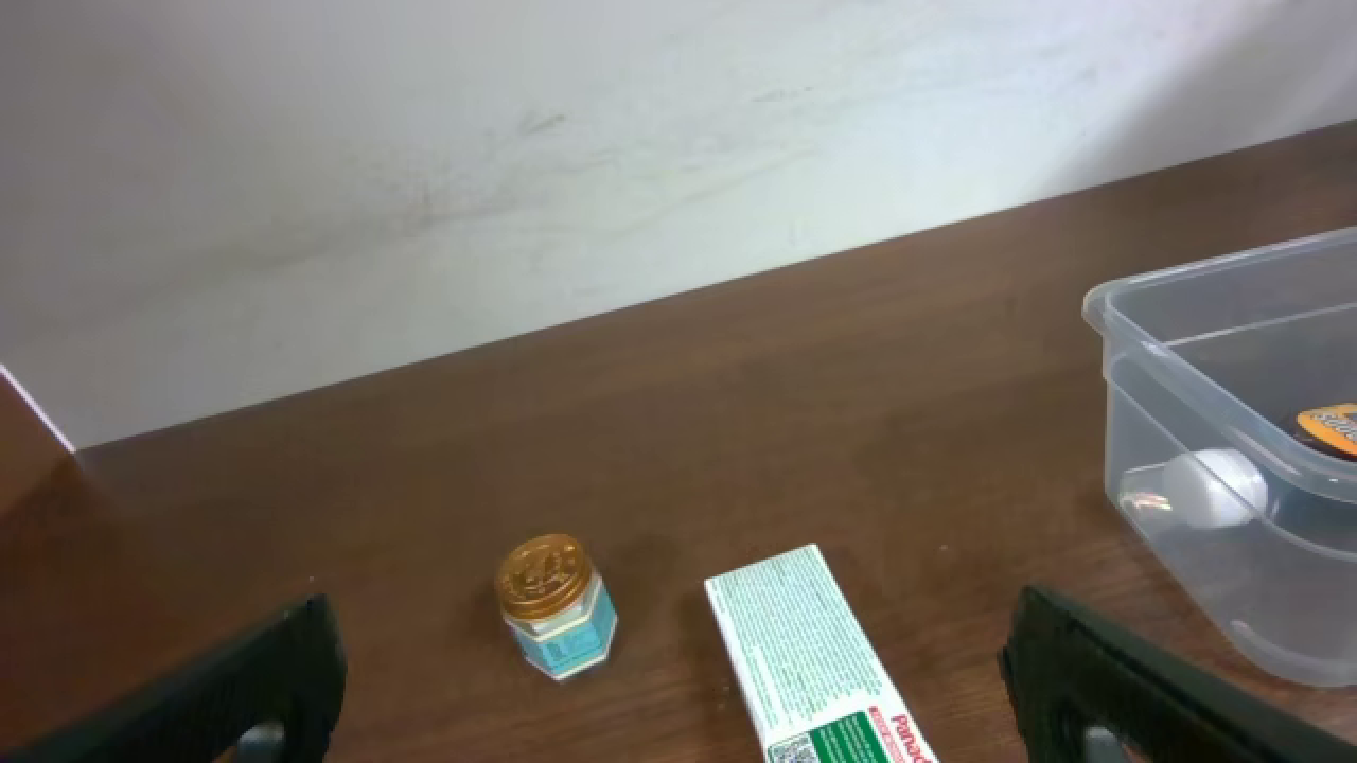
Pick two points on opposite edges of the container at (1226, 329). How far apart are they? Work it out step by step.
Actual size ≈ 14.0 cm
Edge pixels: (1220, 259), (1220, 628)
Apparent size = 628 − 259 = 369 px
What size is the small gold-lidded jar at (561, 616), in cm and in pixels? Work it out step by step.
Actual size ≈ 5.9 cm
Edge pixels: (525, 543), (587, 666)
Apparent size = √((587 − 525)² + (666 − 543)²) = 138 px
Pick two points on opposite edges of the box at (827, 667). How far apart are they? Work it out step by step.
Actual size ≈ 4.6 cm
Edge pixels: (746, 696), (872, 652)
Apparent size = √((872 − 746)² + (696 − 652)²) = 133 px
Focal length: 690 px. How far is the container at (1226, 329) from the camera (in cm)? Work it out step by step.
Distance = focal length × actual size ÷ apparent size = 690 × 14.0 ÷ 369 = 26.2 cm
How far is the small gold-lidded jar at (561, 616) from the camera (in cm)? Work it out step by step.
Distance = focal length × actual size ÷ apparent size = 690 × 5.9 ÷ 138 = 29.5 cm
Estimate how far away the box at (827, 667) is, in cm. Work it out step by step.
Distance = focal length × actual size ÷ apparent size = 690 × 4.6 ÷ 133 = 23.9 cm
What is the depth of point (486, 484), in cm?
44.1
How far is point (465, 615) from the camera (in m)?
0.35
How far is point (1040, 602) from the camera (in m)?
0.09
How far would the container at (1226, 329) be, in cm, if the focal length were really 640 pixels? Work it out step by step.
Distance = focal length × actual size ÷ apparent size = 640 × 14.0 ÷ 369 = 24.3 cm
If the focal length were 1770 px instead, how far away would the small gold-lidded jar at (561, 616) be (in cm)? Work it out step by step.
Distance = focal length × actual size ÷ apparent size = 1770 × 5.9 ÷ 138 = 75.7 cm
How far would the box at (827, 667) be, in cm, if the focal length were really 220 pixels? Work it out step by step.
Distance = focal length × actual size ÷ apparent size = 220 × 4.6 ÷ 133 = 7.6 cm
